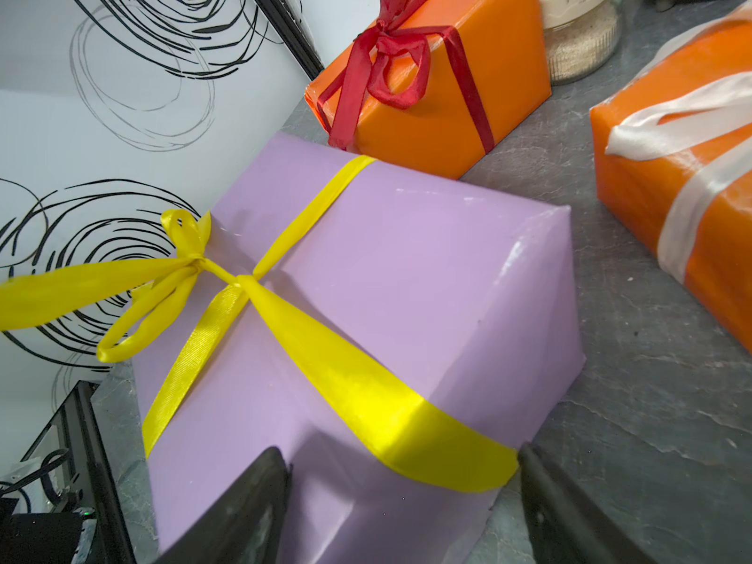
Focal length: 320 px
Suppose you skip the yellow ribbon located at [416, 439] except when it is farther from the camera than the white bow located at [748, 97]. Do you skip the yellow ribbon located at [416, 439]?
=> Yes.
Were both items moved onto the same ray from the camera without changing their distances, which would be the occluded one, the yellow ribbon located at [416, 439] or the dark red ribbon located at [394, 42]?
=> The dark red ribbon.
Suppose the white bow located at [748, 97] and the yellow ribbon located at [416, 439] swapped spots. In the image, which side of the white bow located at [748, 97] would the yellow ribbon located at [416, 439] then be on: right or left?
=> Right.
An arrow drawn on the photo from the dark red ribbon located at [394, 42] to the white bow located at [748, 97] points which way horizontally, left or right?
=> Right.
